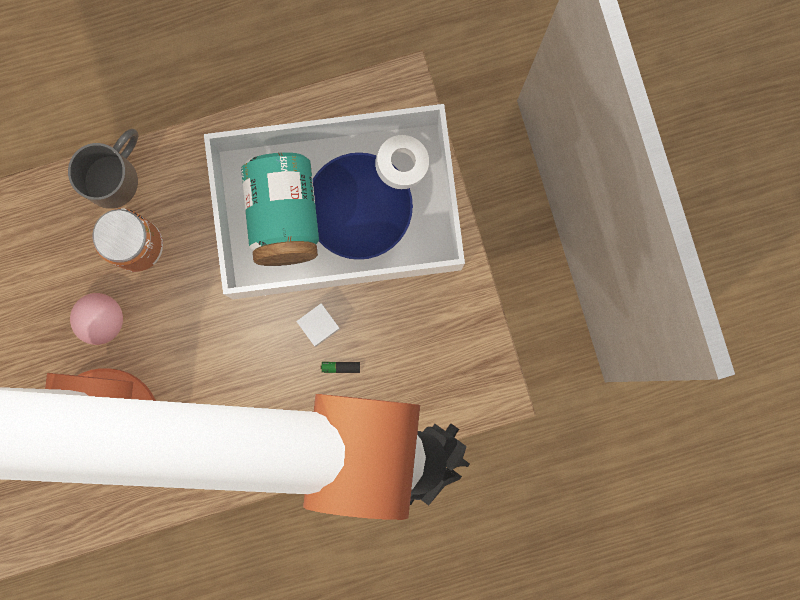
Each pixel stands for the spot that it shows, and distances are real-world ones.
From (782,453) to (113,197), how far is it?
138.8cm

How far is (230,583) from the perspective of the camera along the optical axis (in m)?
2.92

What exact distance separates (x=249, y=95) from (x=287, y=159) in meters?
0.93

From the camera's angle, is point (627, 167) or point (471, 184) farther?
point (471, 184)

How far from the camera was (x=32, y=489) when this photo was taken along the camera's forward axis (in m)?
2.16

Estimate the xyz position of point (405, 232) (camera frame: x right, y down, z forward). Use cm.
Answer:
(0.7, -8.6, 212.7)

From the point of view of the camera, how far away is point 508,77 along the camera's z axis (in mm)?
2968

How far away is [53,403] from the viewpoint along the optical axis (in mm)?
1521

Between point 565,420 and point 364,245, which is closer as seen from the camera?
point 364,245

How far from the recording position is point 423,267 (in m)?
2.06

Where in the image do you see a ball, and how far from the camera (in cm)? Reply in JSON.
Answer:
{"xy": [96, 318], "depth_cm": 210.7}

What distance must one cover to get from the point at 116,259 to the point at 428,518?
1.07 m

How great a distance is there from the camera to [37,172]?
7.162ft

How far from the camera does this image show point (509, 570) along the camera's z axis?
9.588ft

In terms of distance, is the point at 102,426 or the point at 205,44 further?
the point at 205,44

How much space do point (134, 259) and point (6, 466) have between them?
1.942 feet

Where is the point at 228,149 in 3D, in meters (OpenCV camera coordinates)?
(-0.223, -0.196, 2.171)

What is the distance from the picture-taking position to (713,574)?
2.92m
